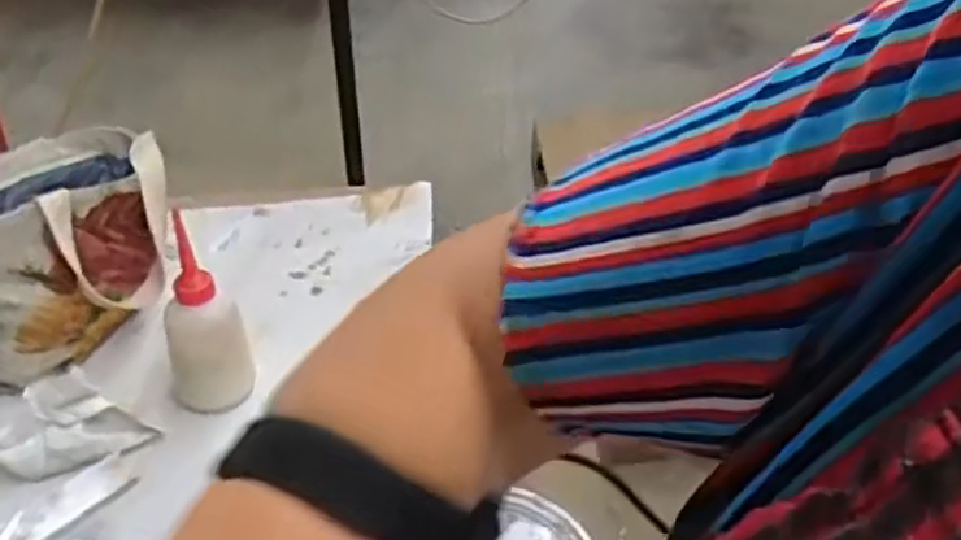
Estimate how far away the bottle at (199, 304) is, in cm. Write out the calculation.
Edge pixels: (179, 211), (206, 414)
True size ≈ 16.1 cm
Apparent size = √((206 - 179)² + (414 - 211)²) = 205 px
Focal length ≈ 880 px
Depth = focal length · true size / apparent size = 880 · 16.1 / 205 = 69.1 cm
